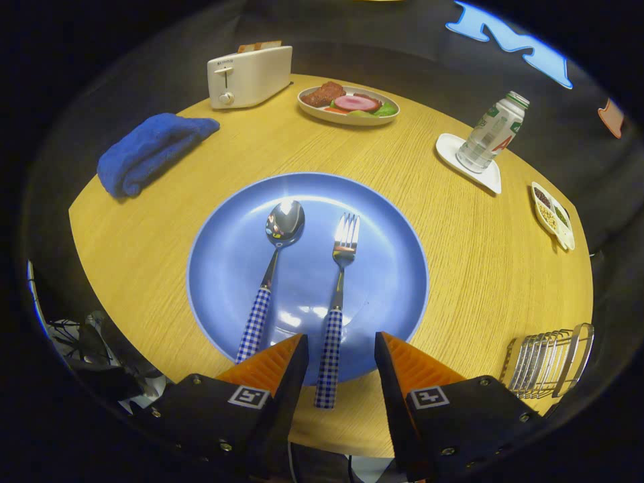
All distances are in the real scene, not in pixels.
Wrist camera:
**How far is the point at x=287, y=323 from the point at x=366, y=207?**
approx. 15.4 cm

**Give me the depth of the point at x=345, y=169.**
approx. 27.5 cm

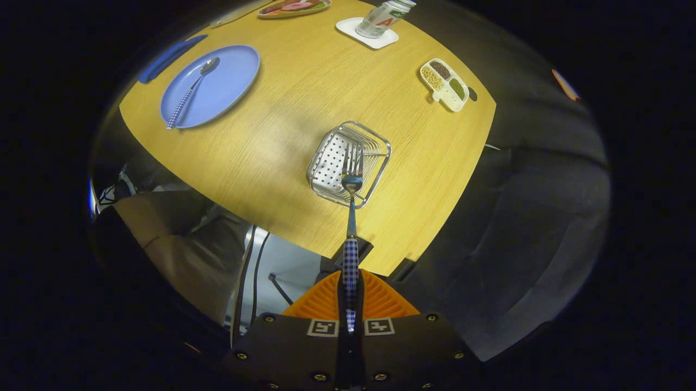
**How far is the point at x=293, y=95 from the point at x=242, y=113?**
approx. 9.0 cm

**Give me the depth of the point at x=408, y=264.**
approx. 36.5 cm

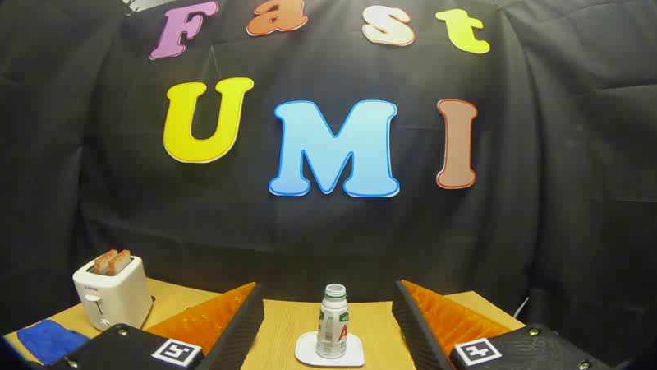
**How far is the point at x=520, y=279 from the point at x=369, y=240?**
approx. 40.0 cm

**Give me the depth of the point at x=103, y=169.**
approx. 50.3 cm

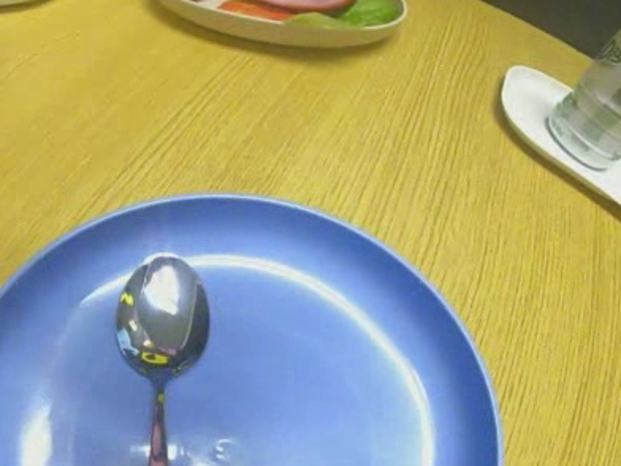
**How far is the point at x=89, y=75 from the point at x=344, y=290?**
approx. 21.8 cm

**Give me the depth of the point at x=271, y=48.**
approx. 34.5 cm

